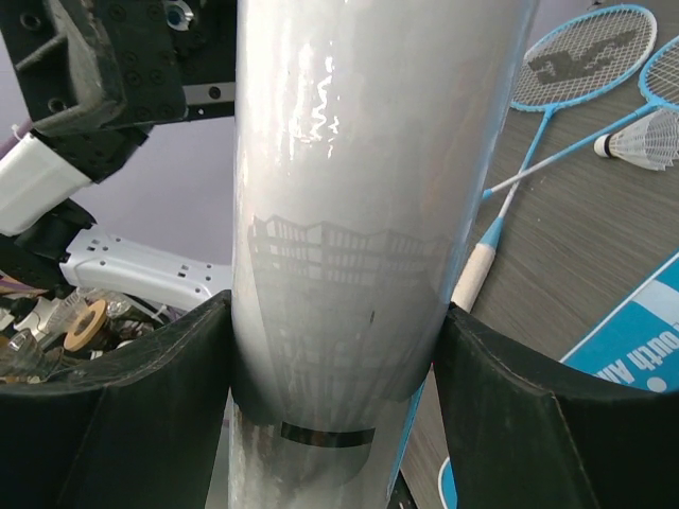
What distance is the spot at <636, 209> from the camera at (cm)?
42.8 cm.
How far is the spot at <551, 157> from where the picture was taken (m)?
0.517 m.
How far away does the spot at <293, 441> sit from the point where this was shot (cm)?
10.8 cm.
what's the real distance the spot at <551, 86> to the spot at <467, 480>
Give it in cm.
66.4 cm.
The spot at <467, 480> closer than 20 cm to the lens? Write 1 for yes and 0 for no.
1
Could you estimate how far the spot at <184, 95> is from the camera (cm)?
18.9 cm.
